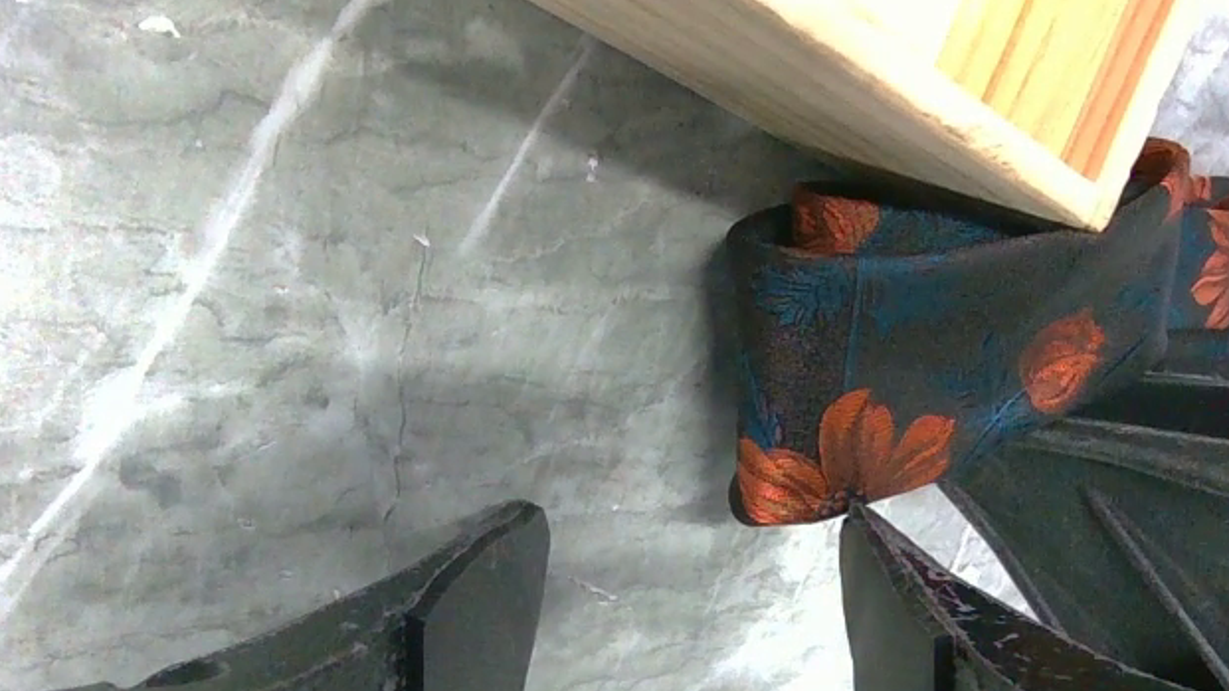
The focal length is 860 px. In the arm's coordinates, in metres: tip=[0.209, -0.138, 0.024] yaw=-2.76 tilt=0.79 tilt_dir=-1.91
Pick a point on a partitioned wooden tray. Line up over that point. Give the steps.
Partitioned wooden tray: at (756, 24)
Going straight down, the gripper lands at: (640, 487)
Error right in the picture ≈ -0.009 m (measured in the arm's xy plane; from this camera angle, the point appears right of the landing spot)
Error up in the picture ≈ 0.076 m
Picture right, in the arm's axes = (cos(yaw), sin(yaw)) = (cos(-2.76), sin(-2.76)) = (-0.928, -0.372)
Picture up, in the arm's axes = (-sin(yaw), cos(yaw)) = (0.372, -0.928)
Move = error right × picture right + error up × picture up = -0.009 × (-0.928, -0.372) + 0.076 × (0.372, -0.928) = (0.037, -0.067) m
Target = tip + move = (0.209, -0.138) + (0.037, -0.067) = (0.246, -0.205) m
Length of the move = √(0.037² + (-0.067)²) = 0.077 m
Lined up before moving (within 0.02 m)? 0.077 ≥ 0.02, so no
